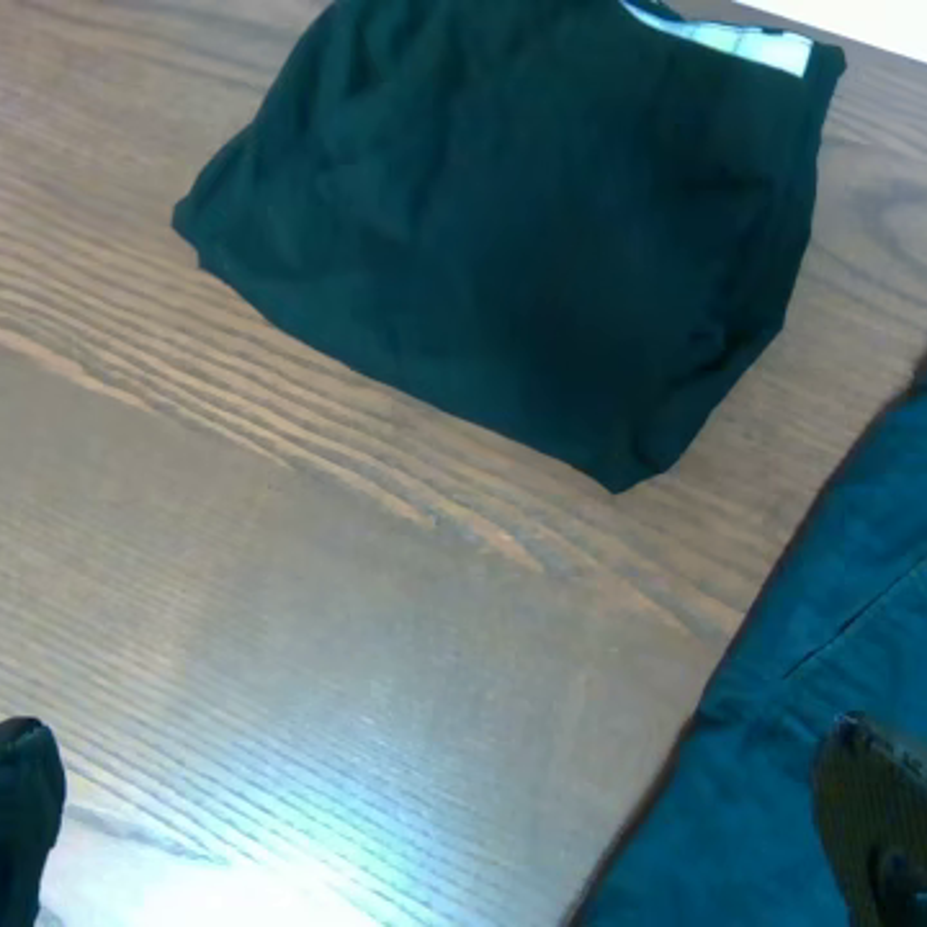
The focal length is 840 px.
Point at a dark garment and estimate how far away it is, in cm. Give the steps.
Pixel: (498, 207)
Endpoints: (287, 64), (786, 298)
Span in the image = sqrt((786 - 287)^2 + (298 - 64)^2) = 551 px
Physical span ≈ 28.1 cm
Distance from the camera = focal length * physical span / span in the image = 840 * 28.1 / 551 = 42.8 cm
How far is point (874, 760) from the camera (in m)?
0.083
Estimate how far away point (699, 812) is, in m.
0.384
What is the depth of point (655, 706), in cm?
39.5
